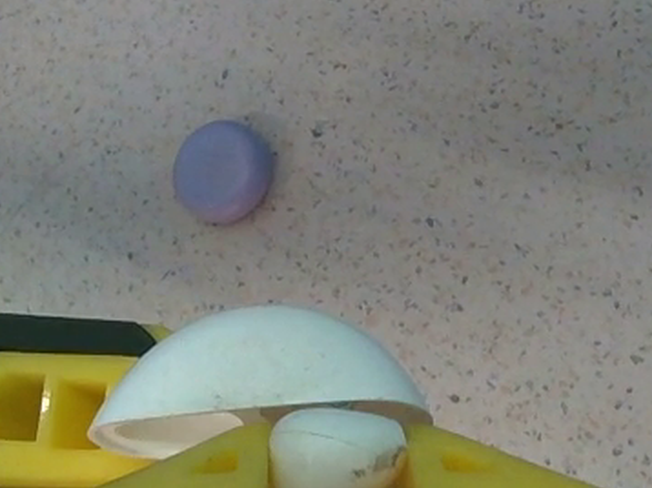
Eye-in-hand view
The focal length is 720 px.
* **the purple case at (221, 173) grip opening:** 49 millimeters
* **camera depth of the purple case at (221, 173):** 332 millimeters
* **range the white earbud at (330, 463) to the tabletop at (561, 30):** 272 millimeters
